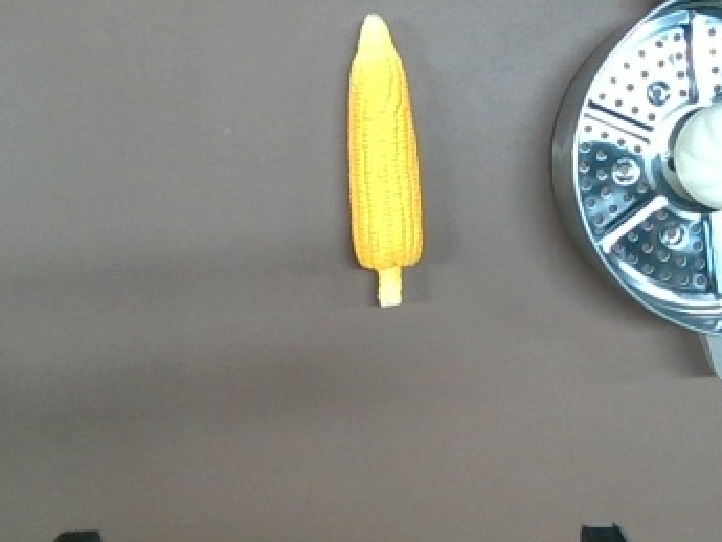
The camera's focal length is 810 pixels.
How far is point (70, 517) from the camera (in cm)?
63.8
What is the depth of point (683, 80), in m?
0.59
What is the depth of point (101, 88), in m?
0.60
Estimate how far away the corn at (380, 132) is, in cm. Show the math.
Actual span ≈ 20.8 cm
Edges: (372, 15), (393, 303)
Span in the image = √((393 - 372)² + (303 - 15)²) = 289 px
Distance = focal length × actual span / span in the image = 810 × 20.8 / 289 = 58.3 cm
